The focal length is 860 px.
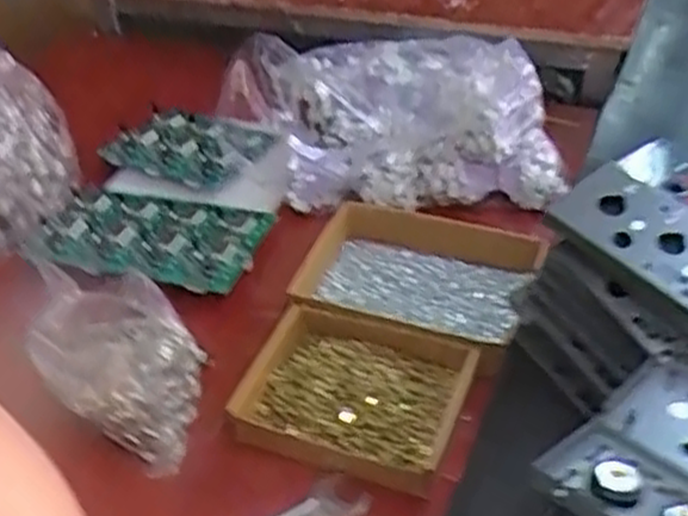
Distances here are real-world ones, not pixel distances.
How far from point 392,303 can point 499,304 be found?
0.100m

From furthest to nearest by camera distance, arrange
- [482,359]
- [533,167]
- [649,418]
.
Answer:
[533,167], [482,359], [649,418]

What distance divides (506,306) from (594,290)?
0.594 ft

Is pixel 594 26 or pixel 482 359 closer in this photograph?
pixel 482 359

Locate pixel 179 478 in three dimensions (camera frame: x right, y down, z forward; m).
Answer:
(-0.133, 0.179, 0.705)

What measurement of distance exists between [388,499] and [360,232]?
0.303 metres

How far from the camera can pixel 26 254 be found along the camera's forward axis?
90.3 cm

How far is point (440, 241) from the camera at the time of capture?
2.769ft

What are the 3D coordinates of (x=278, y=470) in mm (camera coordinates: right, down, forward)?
(-52, 169, 689)

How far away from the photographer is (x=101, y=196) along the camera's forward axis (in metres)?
0.948

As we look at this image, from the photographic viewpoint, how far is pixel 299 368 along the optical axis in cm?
74.1

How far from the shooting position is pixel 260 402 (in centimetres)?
73.2

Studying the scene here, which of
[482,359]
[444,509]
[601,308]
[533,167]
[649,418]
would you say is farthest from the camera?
[533,167]

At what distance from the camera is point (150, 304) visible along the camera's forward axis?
0.715m

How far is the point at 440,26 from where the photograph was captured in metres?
0.990

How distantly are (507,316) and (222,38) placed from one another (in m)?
0.599

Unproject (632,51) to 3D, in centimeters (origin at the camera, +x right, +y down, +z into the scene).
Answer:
(33.3, -23.8, 98.4)

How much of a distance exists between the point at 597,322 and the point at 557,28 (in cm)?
53.3

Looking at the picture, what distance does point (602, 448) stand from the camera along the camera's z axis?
0.495 metres

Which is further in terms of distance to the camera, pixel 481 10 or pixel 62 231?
pixel 481 10

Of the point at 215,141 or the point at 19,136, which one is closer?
the point at 19,136

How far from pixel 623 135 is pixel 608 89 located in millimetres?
132

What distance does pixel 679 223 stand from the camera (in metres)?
0.579
